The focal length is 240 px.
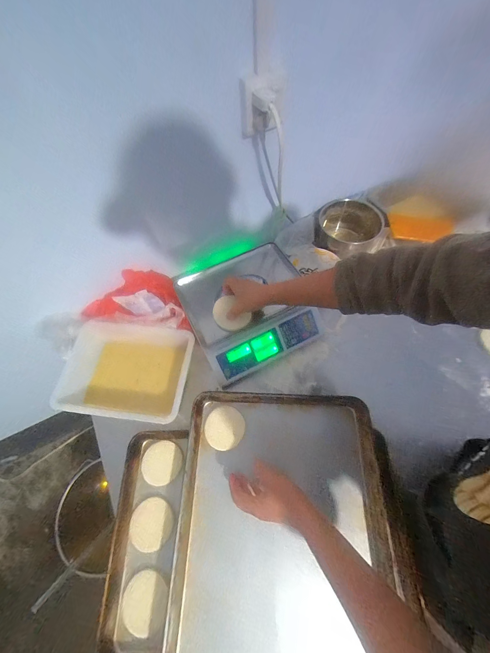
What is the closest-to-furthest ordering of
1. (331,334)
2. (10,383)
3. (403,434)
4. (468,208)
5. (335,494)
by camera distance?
(335,494)
(403,434)
(331,334)
(468,208)
(10,383)

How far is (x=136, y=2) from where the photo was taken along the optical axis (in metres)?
0.400

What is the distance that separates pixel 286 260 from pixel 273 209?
15.2 centimetres

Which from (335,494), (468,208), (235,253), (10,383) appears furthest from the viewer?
(10,383)

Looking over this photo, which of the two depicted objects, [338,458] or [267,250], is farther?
[267,250]

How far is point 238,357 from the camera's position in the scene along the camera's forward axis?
65.4 centimetres

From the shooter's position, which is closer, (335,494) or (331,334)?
(335,494)

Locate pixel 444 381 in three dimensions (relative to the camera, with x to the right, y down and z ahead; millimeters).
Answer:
(545, 149, 668)

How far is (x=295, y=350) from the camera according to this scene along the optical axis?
69.4cm

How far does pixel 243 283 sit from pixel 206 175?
29.2cm

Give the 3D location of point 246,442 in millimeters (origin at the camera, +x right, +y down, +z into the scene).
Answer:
(3, 274, 578)

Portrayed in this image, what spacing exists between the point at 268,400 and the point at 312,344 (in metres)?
0.222

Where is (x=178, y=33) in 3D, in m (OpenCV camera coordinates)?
(-0.111, -0.493, 0.411)

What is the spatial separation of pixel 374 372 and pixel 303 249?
1.452 ft

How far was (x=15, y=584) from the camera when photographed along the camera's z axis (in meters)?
1.112

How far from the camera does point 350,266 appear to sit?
1.343 feet

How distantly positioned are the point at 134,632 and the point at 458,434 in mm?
811

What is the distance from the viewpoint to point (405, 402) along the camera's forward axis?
2.114 feet

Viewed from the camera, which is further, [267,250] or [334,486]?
[267,250]

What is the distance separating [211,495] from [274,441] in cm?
17.7

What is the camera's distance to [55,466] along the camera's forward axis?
1.309m

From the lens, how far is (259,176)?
61.5 cm

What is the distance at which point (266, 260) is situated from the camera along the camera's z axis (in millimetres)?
728
